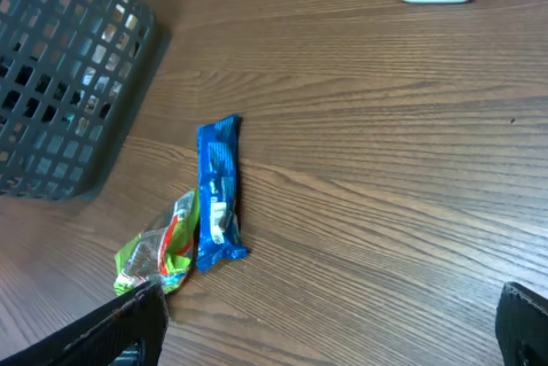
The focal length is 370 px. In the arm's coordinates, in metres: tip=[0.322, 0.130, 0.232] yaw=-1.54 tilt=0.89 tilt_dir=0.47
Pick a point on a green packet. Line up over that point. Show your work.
Green packet: at (155, 257)
Where the gripper would land: (470, 303)
Gap right in the picture ≈ -0.322 m
Gap up in the picture ≈ 0.045 m
Picture right, in the arm's axes = (cos(yaw), sin(yaw)) = (cos(-1.54), sin(-1.54)) = (0.031, -1.000)
Picture up, in the arm's axes = (-sin(yaw), cos(yaw)) = (1.000, 0.031)
Move = gap right × picture right + gap up × picture up = -0.322 × (0.031, -1.000) + 0.045 × (1.000, 0.031) = (0.035, 0.323) m
Target = tip + move = (0.322, 0.130) + (0.035, 0.323) = (0.357, 0.453) m
Distance to move = √(0.035² + 0.323²) = 0.325 m
Lined up to begin with (within 0.02 m)? 0.325 ≥ 0.02, so no
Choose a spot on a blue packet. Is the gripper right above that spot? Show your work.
Blue packet: at (219, 246)
Where the gripper would land: (470, 303)
Gap right in the picture ≈ -0.248 m
Gap up in the picture ≈ 0.057 m
Picture right, in the arm's axes = (cos(yaw), sin(yaw)) = (cos(-1.54), sin(-1.54)) = (0.031, -1.000)
Picture up, in the arm's axes = (-sin(yaw), cos(yaw)) = (1.000, 0.031)
Move = gap right × picture right + gap up × picture up = -0.248 × (0.031, -1.000) + 0.057 × (1.000, 0.031) = (0.049, 0.250) m
Target = tip + move = (0.322, 0.130) + (0.049, 0.250) = (0.371, 0.380) m
Distance to move = √(0.049² + 0.250²) = 0.255 m
Lined up (within 0.02 m)? 0.255 ≥ 0.02, so no
